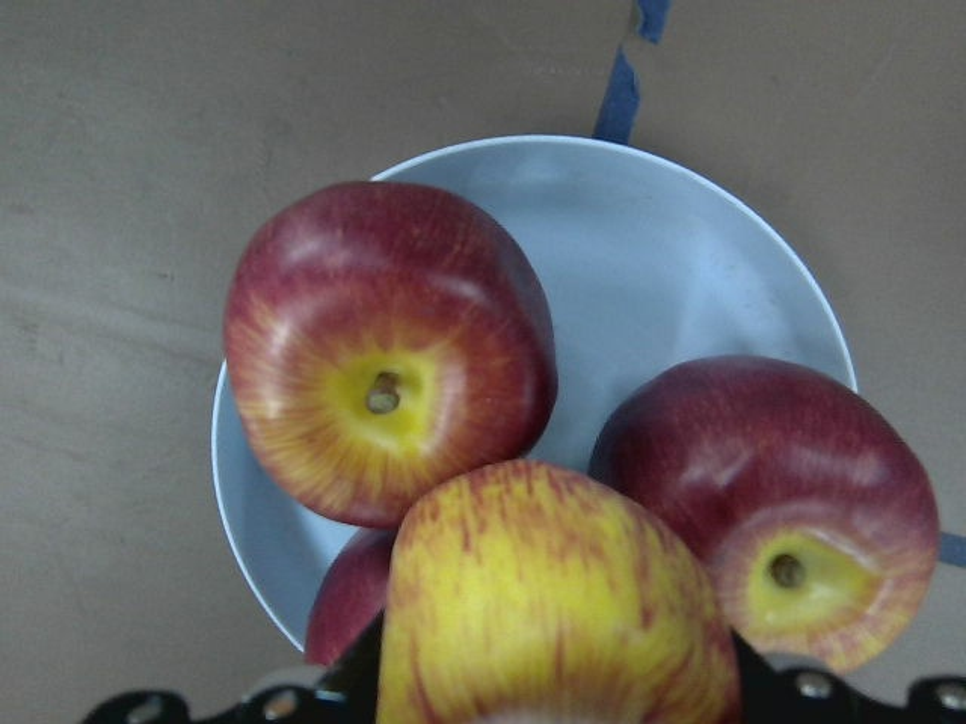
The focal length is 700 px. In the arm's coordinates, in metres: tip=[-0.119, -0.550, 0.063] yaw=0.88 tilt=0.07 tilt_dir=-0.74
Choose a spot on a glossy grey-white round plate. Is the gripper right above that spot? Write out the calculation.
Glossy grey-white round plate: pixel (679, 255)
Spot straight below the gripper: (525, 509)
Offset right in the picture ~ 0.042 m
Offset up in the picture ~ 0.079 m
Picture right, in the arm's axes = (cos(yaw), sin(yaw)) = (cos(0.88), sin(0.88)) = (0.637, 0.771)
Picture up, in the arm's axes = (-sin(yaw), cos(yaw)) = (-0.771, 0.637)
Move = offset right * picture right + offset up * picture up = 0.042 * (0.637, 0.771) + 0.079 * (-0.771, 0.637) = (-0.034, 0.083) m
Target = tip + move = (-0.119, -0.550) + (-0.034, 0.083) = (-0.153, -0.467) m
Distance to move = sqrt((-0.034)**2 + 0.083**2) = 0.090 m
Lined up (within 0.02 m)? 0.090 >= 0.02, so no
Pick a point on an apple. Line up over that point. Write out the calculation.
Apple: pixel (553, 604)
Spot straight below the gripper: (525, 509)
Offset right in the picture ~ -0.001 m
Offset up in the picture ~ 0.033 m (measured in the arm's xy plane; from this camera angle, the point appears below the landing spot)
Picture right, in the arm's axes = (cos(yaw), sin(yaw)) = (cos(0.88), sin(0.88)) = (0.637, 0.771)
Picture up, in the arm's axes = (-sin(yaw), cos(yaw)) = (-0.771, 0.637)
Move = offset right * picture right + offset up * picture up = -0.001 * (0.637, 0.771) + 0.033 * (-0.771, 0.637) = (-0.026, 0.020) m
Target = tip + move = (-0.119, -0.550) + (-0.026, 0.020) = (-0.145, -0.530) m
Distance to move = sqrt((-0.026)**2 + 0.020**2) = 0.033 m
Lined up to begin with (within 0.02 m)? 0.033 >= 0.02, so no
